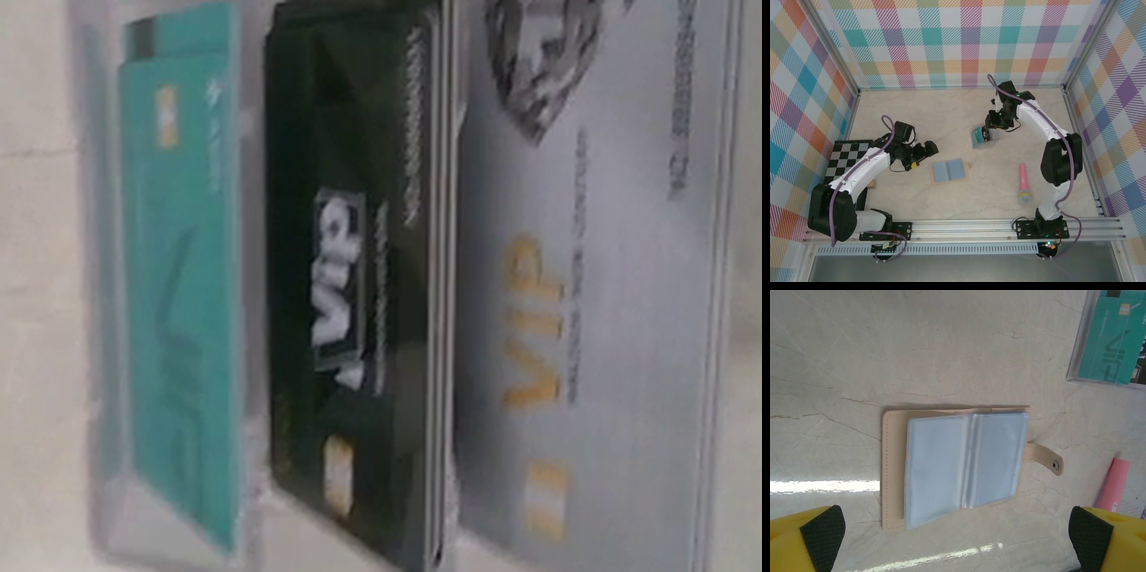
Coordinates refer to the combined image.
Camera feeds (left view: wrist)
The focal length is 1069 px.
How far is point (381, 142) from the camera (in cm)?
15.5
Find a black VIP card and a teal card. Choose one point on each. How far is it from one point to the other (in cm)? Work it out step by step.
Black VIP card: pixel (353, 281), depth ≈ 16.2 cm
Teal card: pixel (180, 308), depth ≈ 19.3 cm
Offset across the image ≈ 2.9 cm
Depth offset = 19.3 - 16.2 = 3.1 cm
Total distance = sqrt(offset across the image^2 + depth offset^2) = sqrt(2.9^2 + 3.1^2) = 4.2 cm
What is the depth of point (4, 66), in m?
0.232
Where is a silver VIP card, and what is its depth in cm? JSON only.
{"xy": [598, 281], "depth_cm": 14.5}
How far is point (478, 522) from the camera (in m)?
0.171
